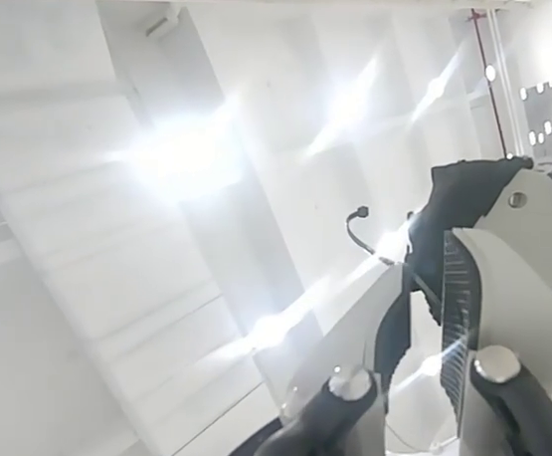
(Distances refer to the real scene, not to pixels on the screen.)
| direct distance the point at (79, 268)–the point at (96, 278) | 14.6 centimeters |
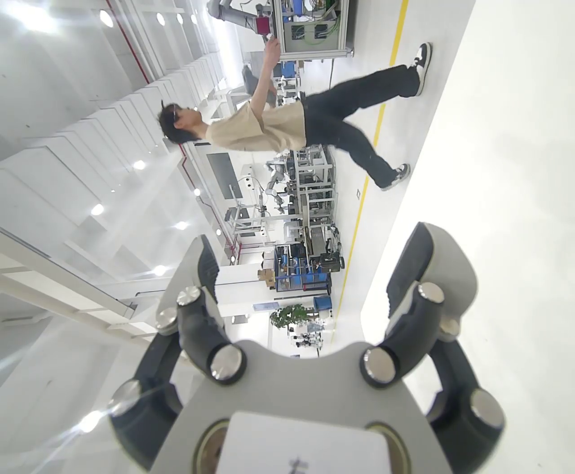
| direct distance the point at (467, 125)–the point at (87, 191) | 359.6 centimeters |
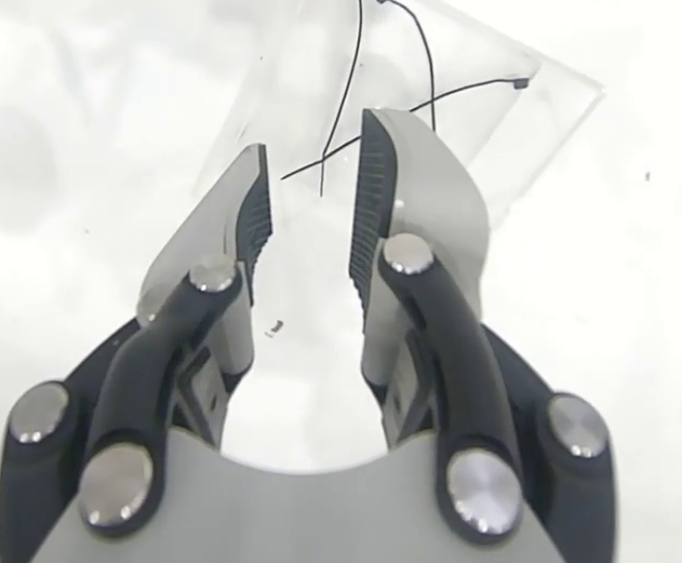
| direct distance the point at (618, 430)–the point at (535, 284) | 8.8 centimeters |
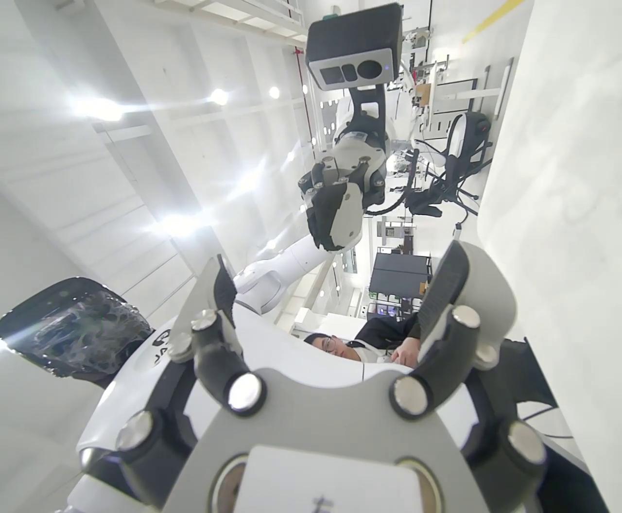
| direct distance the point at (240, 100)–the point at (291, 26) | 229.7 centimeters |
